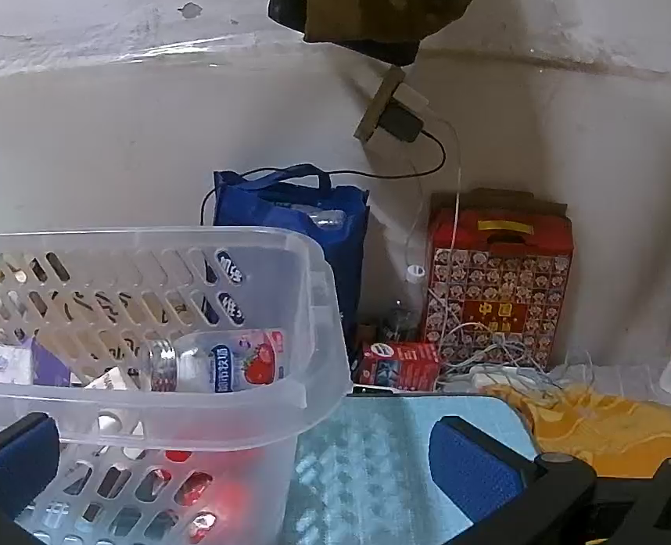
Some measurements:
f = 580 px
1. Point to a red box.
column 496, row 276
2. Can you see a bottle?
Yes.
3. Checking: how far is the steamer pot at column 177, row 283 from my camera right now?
Not found.
